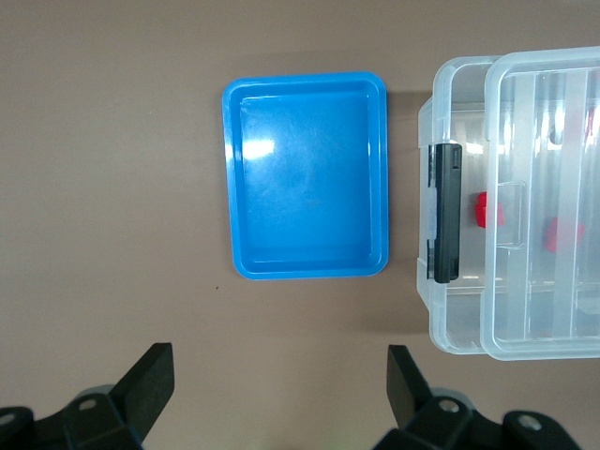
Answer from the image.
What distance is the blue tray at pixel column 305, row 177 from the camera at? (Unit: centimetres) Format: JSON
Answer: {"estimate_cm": 62.8}
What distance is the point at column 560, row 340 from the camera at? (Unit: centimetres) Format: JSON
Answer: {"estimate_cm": 49.6}
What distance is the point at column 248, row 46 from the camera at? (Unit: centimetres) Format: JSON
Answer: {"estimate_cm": 59.8}
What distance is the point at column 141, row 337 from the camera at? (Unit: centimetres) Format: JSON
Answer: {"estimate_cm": 67.7}
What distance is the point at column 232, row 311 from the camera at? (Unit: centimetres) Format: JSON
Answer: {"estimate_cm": 66.7}
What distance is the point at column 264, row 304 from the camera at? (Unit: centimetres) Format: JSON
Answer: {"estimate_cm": 66.3}
